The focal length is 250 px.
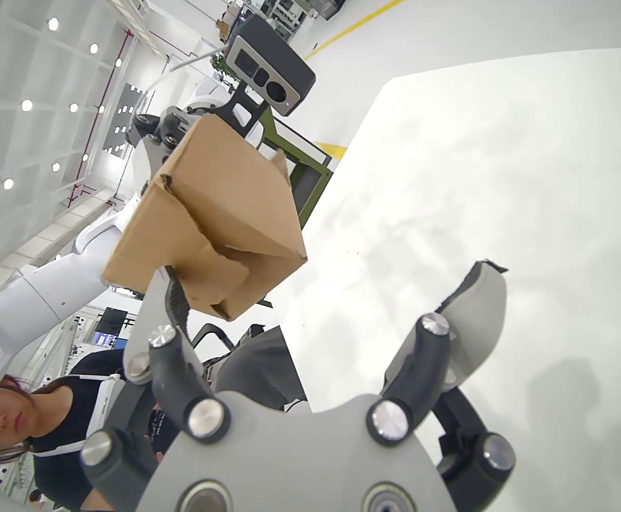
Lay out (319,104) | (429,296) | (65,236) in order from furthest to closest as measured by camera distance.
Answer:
1. (65,236)
2. (319,104)
3. (429,296)

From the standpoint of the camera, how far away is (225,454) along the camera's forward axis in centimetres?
5.1

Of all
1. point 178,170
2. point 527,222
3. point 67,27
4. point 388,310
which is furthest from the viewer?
point 67,27

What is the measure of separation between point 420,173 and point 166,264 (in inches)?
14.41

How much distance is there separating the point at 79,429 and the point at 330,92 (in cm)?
272.1

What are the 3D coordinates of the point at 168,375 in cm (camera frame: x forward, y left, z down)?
(6.4, 3.8, 3.2)

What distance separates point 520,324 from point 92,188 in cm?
744.9

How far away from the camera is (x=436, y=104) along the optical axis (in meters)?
0.38

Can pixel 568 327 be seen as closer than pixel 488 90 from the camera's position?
Yes

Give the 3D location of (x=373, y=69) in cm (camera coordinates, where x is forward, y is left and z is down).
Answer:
(173.4, -47.1, -140.2)

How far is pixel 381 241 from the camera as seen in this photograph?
1.296ft

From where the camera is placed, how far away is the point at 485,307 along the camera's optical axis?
0.248ft

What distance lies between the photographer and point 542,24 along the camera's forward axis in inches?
32.23

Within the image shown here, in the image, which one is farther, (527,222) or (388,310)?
(388,310)

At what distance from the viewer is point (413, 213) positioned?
35.7 cm

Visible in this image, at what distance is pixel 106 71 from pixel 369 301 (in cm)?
733.7

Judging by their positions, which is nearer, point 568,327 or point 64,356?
point 568,327

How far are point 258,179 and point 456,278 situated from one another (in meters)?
0.25

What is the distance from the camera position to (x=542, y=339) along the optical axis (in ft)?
0.66

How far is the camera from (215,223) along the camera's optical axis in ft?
0.39

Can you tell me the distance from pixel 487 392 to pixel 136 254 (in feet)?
1.00

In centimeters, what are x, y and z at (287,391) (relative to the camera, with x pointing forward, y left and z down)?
(63.9, 6.2, 35.4)

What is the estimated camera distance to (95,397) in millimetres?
608
